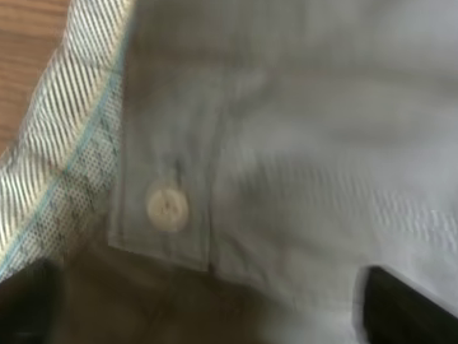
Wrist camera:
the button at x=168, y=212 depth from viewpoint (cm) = 15.7
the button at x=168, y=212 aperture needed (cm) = 1.5
